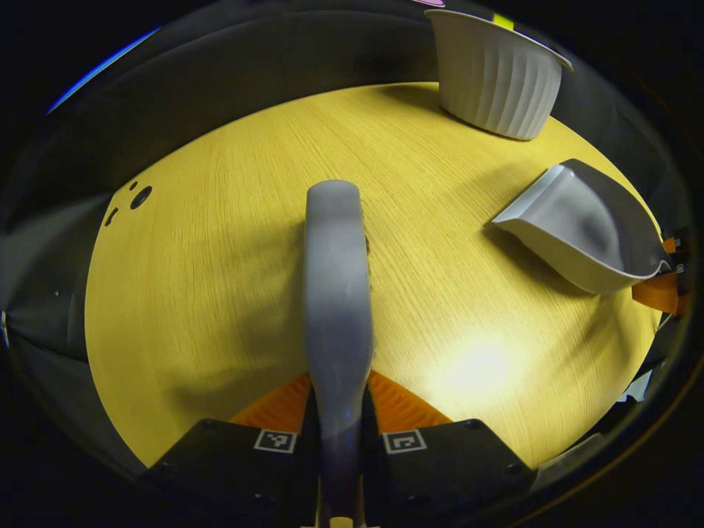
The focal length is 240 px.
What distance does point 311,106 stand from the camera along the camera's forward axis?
29.5cm

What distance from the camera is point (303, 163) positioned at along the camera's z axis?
0.227 metres

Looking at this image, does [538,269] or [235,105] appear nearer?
[538,269]

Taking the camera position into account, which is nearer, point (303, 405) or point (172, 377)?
point (303, 405)

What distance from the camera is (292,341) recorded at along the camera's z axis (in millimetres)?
151

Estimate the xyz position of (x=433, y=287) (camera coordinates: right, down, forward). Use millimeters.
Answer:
(59, 19, 162)

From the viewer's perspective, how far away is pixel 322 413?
89mm

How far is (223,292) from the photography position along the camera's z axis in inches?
6.68

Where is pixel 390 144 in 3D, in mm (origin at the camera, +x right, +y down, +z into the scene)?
(45, -154, 233)

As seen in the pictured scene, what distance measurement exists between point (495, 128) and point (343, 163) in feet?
0.732

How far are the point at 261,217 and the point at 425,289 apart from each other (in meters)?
0.156

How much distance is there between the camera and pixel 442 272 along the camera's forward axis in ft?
0.543

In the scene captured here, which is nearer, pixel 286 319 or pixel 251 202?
pixel 286 319

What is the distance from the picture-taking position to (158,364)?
0.143 metres

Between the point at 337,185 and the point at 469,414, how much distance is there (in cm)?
20.3

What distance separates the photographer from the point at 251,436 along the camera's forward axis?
0.187 feet

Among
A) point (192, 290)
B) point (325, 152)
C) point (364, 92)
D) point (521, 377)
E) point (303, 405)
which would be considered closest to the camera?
point (303, 405)

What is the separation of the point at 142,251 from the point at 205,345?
172 millimetres

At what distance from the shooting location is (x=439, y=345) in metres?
0.144

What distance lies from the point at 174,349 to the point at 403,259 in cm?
21.5

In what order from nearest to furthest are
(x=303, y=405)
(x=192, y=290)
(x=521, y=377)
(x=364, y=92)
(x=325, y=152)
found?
1. (x=303, y=405)
2. (x=521, y=377)
3. (x=192, y=290)
4. (x=325, y=152)
5. (x=364, y=92)

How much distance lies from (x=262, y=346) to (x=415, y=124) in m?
0.332

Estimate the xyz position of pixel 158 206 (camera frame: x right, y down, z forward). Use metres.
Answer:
(-0.264, -0.093, 0.230)
